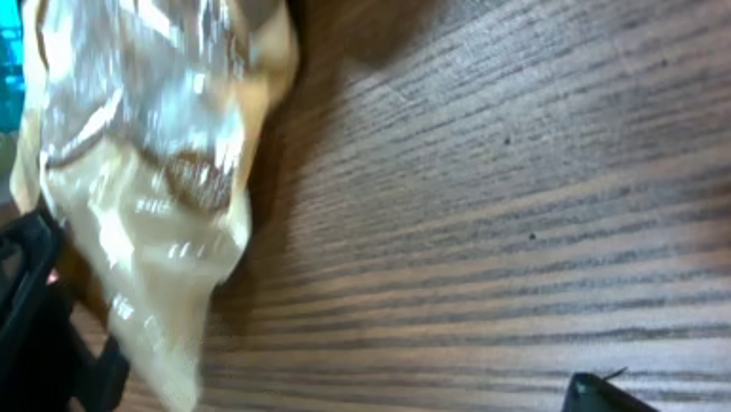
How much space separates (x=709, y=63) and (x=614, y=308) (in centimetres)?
4.8

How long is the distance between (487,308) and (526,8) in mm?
66

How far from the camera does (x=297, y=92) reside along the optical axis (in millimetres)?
161

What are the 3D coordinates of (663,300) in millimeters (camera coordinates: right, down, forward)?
(51, 16, 116)

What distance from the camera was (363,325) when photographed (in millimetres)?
178

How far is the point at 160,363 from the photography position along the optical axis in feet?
0.689

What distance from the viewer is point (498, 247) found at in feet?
0.446

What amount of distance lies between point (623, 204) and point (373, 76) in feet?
0.192

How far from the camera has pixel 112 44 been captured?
0.535ft

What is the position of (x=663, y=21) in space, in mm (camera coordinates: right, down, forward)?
(45, -28, 99)

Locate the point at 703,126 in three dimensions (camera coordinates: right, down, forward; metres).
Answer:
(0.051, -0.012, 0.101)

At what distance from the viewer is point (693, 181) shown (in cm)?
10.5

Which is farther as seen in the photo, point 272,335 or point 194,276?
point 272,335

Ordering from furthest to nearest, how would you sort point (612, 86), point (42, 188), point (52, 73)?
1. point (42, 188)
2. point (52, 73)
3. point (612, 86)

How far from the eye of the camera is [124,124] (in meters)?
0.173

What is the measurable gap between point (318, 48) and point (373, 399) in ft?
0.344

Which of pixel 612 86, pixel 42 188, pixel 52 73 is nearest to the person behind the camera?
pixel 612 86

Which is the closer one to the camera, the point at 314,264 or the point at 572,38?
the point at 572,38

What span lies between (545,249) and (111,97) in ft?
0.409

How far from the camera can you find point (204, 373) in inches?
10.81

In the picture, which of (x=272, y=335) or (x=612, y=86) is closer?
(x=612, y=86)

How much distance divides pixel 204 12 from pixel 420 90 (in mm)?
55

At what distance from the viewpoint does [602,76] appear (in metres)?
0.108
